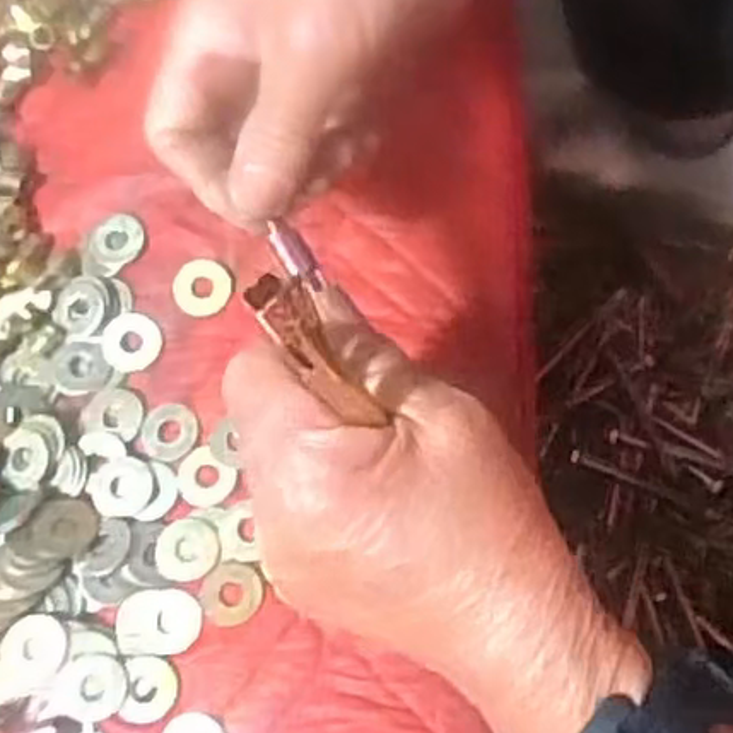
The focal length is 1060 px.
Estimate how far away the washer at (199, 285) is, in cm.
40.6
